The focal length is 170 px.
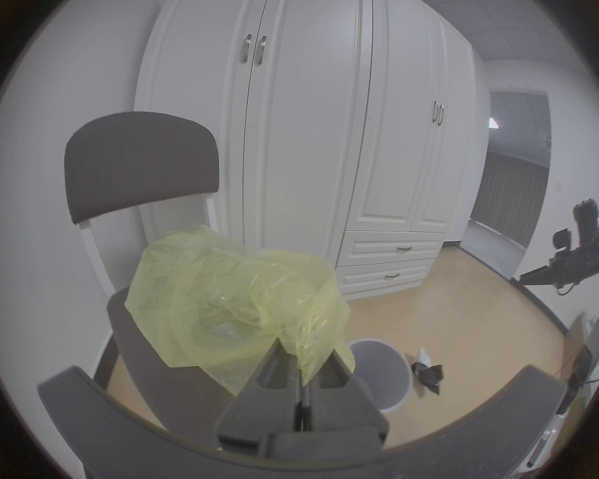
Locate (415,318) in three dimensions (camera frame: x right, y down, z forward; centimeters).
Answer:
(67.5, 46.3, 78.7)

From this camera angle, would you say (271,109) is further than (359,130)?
No

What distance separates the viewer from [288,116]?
1.455 feet

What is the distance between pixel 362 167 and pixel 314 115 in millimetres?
254

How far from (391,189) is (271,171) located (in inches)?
19.61

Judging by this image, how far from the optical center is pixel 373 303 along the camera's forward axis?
2.953 feet

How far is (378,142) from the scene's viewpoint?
1.741ft

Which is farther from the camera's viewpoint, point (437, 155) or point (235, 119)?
point (437, 155)

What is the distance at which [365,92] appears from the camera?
0.436m

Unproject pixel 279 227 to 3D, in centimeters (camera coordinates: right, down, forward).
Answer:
(-7.3, -4.4, 61.0)

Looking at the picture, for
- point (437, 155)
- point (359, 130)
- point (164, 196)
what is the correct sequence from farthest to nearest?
1. point (437, 155)
2. point (359, 130)
3. point (164, 196)

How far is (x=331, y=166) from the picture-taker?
543 mm

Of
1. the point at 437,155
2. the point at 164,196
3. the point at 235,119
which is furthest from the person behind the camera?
the point at 437,155

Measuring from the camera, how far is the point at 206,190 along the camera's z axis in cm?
41.4

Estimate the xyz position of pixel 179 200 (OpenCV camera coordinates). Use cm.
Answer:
(-40.6, -13.3, 47.8)

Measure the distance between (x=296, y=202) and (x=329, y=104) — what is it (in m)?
0.353

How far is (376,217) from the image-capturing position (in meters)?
0.681

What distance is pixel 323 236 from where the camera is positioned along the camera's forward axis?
66.6 cm

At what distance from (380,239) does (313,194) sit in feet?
1.331

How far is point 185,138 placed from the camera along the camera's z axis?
321 mm

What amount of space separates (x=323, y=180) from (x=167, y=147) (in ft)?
1.555

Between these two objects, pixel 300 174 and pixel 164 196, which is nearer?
pixel 164 196

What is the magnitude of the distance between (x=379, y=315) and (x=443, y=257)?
1.479 meters
